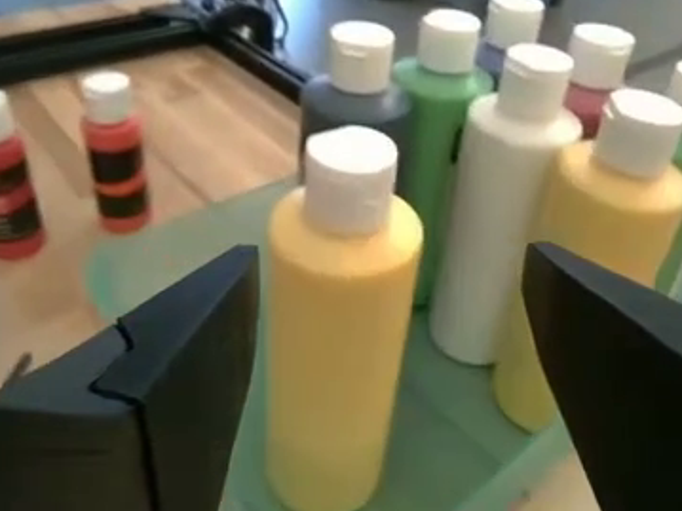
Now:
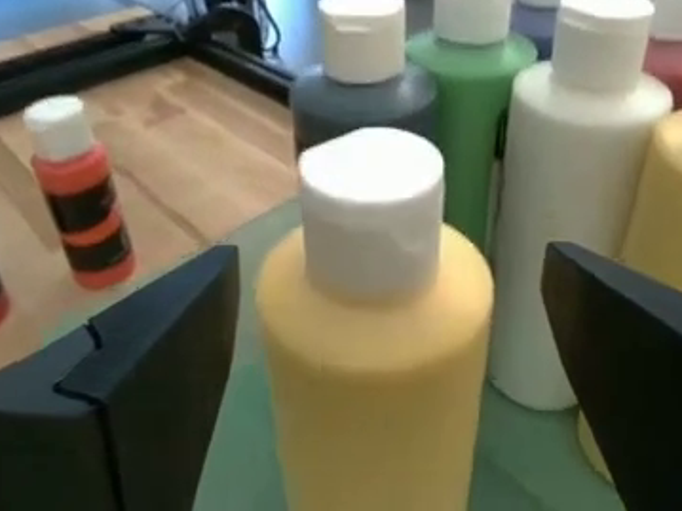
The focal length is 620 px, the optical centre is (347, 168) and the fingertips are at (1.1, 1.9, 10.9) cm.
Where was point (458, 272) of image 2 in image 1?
[401, 225]
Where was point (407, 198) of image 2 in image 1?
[371, 173]
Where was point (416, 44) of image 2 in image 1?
[402, 68]
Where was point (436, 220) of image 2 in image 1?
[389, 189]
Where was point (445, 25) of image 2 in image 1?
[425, 56]
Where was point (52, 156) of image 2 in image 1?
[98, 120]
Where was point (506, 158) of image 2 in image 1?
[458, 162]
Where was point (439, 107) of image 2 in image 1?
[412, 118]
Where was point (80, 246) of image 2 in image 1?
[111, 195]
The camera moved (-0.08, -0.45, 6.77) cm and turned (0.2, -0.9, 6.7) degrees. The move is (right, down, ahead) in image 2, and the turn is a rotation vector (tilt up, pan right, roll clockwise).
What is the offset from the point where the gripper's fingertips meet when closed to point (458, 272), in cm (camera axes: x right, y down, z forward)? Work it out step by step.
Match in image 1: (401, 225)
Lens distortion: small
Corrected for the turn = (401, 225) rotated by (-0.2, 0.9, -6.7) degrees = (417, 220)
Parallax in y = 220 − 272 = -52 px
Pixels from centre = 220 − 168 = 52 px
Depth = (focal length × move down − pixels from centre × move ahead) ÷ parallax = (620 × (-0.45) − 52 × 6.77) ÷ (-52) = (-279 − 352.04) ÷ (-52) = -631.04 ÷ (-52) = 12.1 cm
Right of the camera = (x − centre x) × depth ÷ focal length = (458 − 347) × 12.1 ÷ 620 = 2.2 cm
Down from the camera = (y − centre y) × depth ÷ focal length = (272 − 168) × 12.1 ÷ 620 = 2.0 cm
From the fingertips = (right, down, depth) − fingertips = (2.2, 2.0, 12.1) − (1.1, 1.9, 10.9) = (1.1, 0.1, 1.2) cm
Between the fingers? maybe
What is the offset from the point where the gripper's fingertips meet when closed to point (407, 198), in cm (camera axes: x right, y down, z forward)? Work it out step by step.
Match in image 1: (371, 173)
Lens distortion: small
Corrected for the turn = (371, 173) rotated by (-0.2, 0.9, -6.7) degrees = (381, 172)
Parallax in x = 381 − 407 = -26 px
Pixels from centre = 381 − 347 = 34 px
Depth = (focal length × move right − pixels from centre × move ahead) ÷ parallax = (620 × (-0.08) − 34 × 6.77) ÷ (-26) = (-49.6 − 230.18) ÷ (-26) = -279.78 ÷ (-26) = 10.8 cm
Right of the camera = (x − centre x) × depth ÷ focal length = (407 − 347) × 10.8 ÷ 620 = 1.0 cm
Down from the camera = (y − centre y) × depth ÷ focal length = (198 − 168) × 10.8 ÷ 620 = 0.5 cm
From the fingertips = (right, down, depth) − fingertips = (1.0, 0.5, 10.8) − (1.1, 1.9, 10.9) = (-0.1, -1.4, -0.1) cm
Between the fingers? maybe
